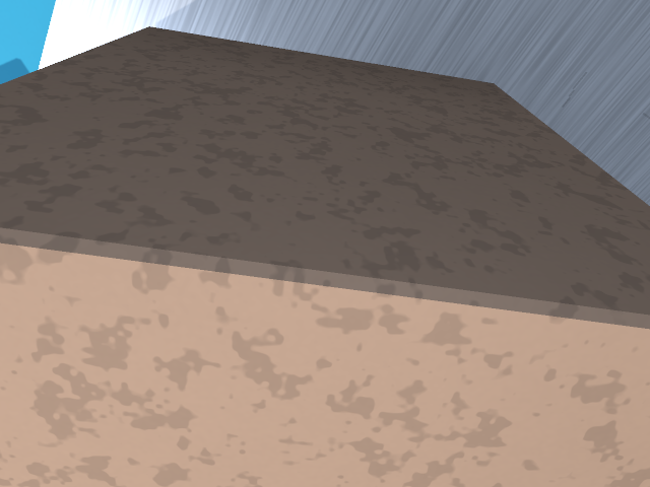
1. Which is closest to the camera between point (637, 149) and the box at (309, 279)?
The box at (309, 279).
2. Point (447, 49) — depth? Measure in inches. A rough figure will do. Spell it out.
Five inches.
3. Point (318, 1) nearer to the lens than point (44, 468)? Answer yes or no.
No.
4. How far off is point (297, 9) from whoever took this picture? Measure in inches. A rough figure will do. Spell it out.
Four inches.
